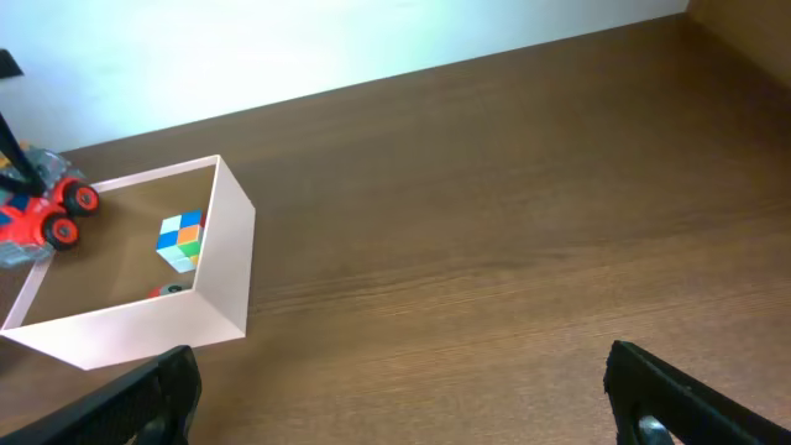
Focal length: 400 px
**Estimate the left/right move needed to align the gripper with the colourful puzzle cube. Use centimeters. Leave out the unit. Positive means right.**
-24.8

**How much more must the gripper move forward for its fingers to be level with the box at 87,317, in centimeters? Leave out the unit.**
21.5

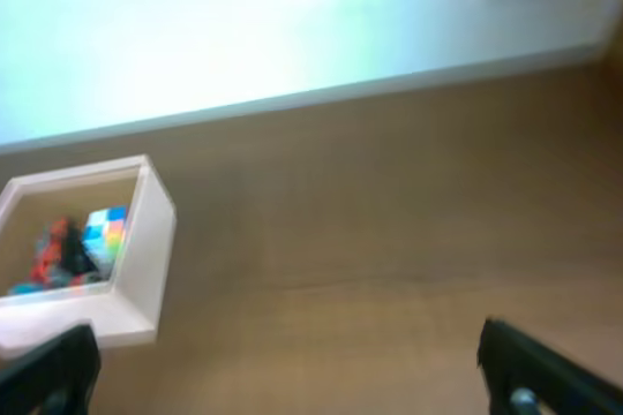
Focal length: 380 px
**Estimate the left/right move needed to align the gripper with the box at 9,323. Use centimeters. Leave out the unit. Positive means right.**
-28.2

**How much more must the gripper move forward for its fingers to be level with the box, in centimeters? Leave out the unit.**
22.6

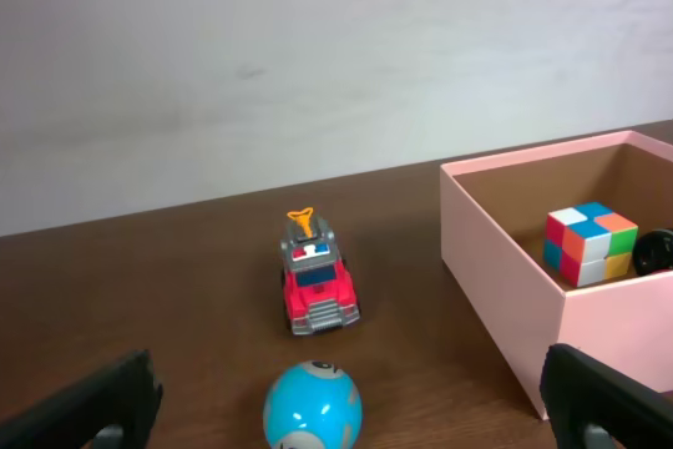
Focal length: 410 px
**Estimate the left/right move needed to align the gripper with the blue ball. Use centimeters. Leave out the unit. Use signs: + is right.**
-2.2

**How much more must the gripper move forward for its fingers to be level with the colourful cube, in centimeters? Leave out the unit.**
21.9

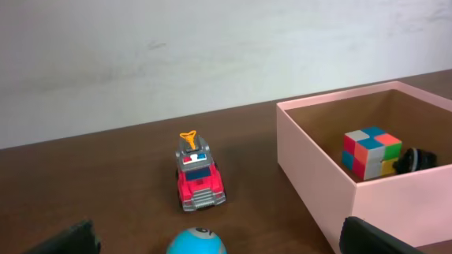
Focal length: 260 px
**Estimate the left/right move needed to align the gripper with the cube at 372,147. Use centimeters. Leave out the unit. Count right as positive.**
19.6

**How much more must the gripper move forward for its fingers to be level with the toy truck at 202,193, in centimeters? Leave out the unit.**
19.4

